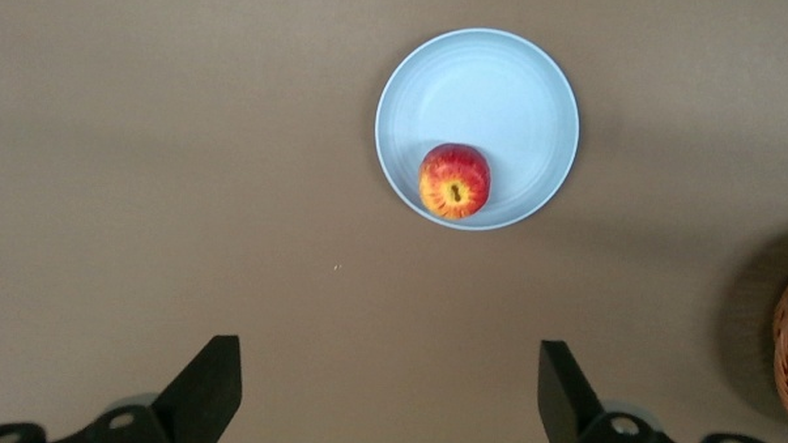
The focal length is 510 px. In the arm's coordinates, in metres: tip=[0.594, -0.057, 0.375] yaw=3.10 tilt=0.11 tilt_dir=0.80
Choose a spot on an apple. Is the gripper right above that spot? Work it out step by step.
Apple: pixel (454, 173)
Where the gripper would land: (436, 187)
Offset right in the picture ~ 0.016 m
Offset up in the picture ~ 0.013 m
Picture right, in the arm's axes = (cos(yaw), sin(yaw)) = (cos(3.10), sin(3.10)) = (-0.999, 0.042)
Picture up, in the arm's axes = (-sin(yaw), cos(yaw)) = (-0.042, -0.999)
Move = offset right * picture right + offset up * picture up = 0.016 * (-0.999, 0.042) + 0.013 * (-0.042, -0.999) = (-0.017, -0.012) m
New position = tip + move = (0.594, -0.057) + (-0.017, -0.012) = (0.577, -0.069) m
Length of the move = sqrt((-0.017)**2 + (-0.012)**2) = 0.021 m
Lined up (within 0.02 m)? 0.021 >= 0.02, so no
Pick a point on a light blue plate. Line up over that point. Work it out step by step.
Light blue plate: pixel (480, 88)
Where the gripper would land: (436, 187)
Offset right in the picture ~ 0.042 m
Offset up in the picture ~ 0.090 m
Picture right, in the arm's axes = (cos(yaw), sin(yaw)) = (cos(3.10), sin(3.10)) = (-0.999, 0.042)
Picture up, in the arm's axes = (-sin(yaw), cos(yaw)) = (-0.042, -0.999)
Move = offset right * picture right + offset up * picture up = 0.042 * (-0.999, 0.042) + 0.090 * (-0.042, -0.999) = (-0.046, -0.088) m
New position = tip + move = (0.594, -0.057) + (-0.046, -0.088) = (0.548, -0.145) m
Length of the move = sqrt((-0.046)**2 + (-0.088)**2) = 0.099 m
Already lined up (within 0.02 m)? 0.099 >= 0.02, so no
